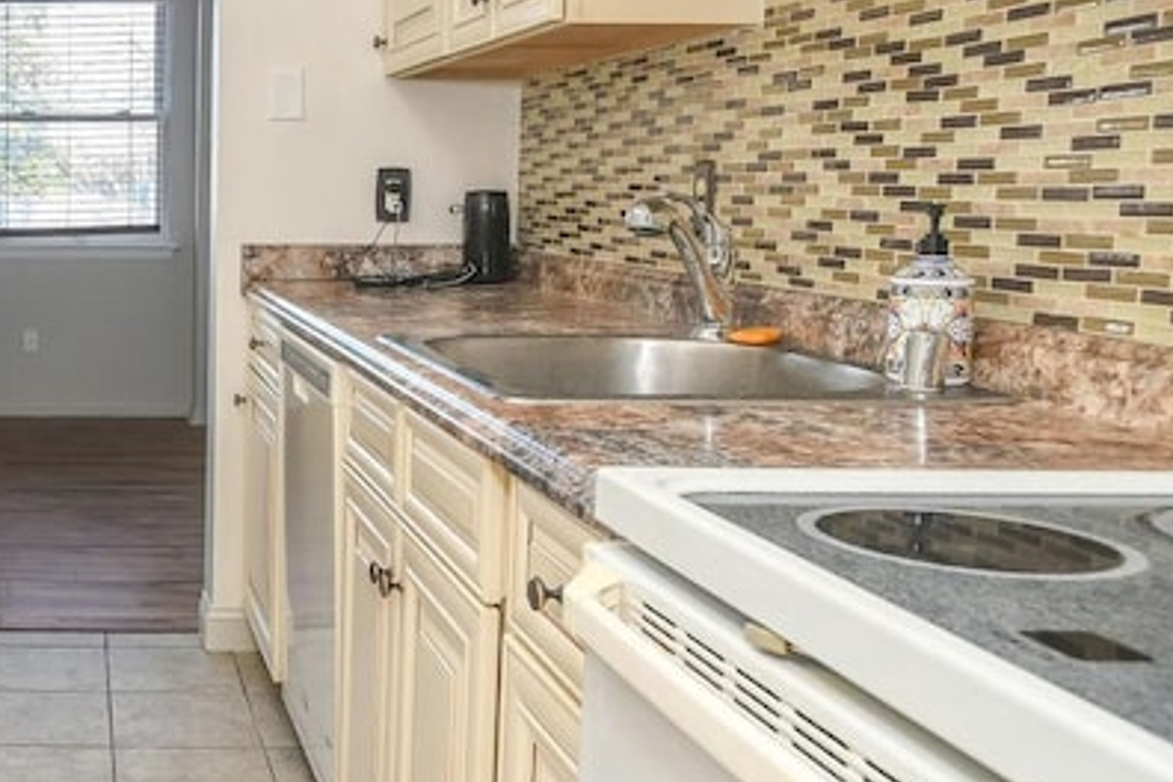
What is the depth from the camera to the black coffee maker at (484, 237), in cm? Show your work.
Opposite edges: (485, 188), (489, 284)
Real span parallel to the image plane ≈ 21.8 cm
Apparent span = √((489 − 485)² + (284 − 188)²) = 96 px
Focal length ≈ 1380 px
Distance = focal length × real span ÷ apparent span = 1380 × 21.8 ÷ 96 = 313.4 cm
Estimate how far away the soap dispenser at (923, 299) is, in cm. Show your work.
Opposite edges: (931, 204), (928, 394)
Real span parallel to the image plane ≈ 20.9 cm
Apparent span = √((931 − 928)² + (394 − 204)²) = 190 px
Distance = focal length × real span ÷ apparent span = 1380 × 20.9 ÷ 190 = 151.8 cm
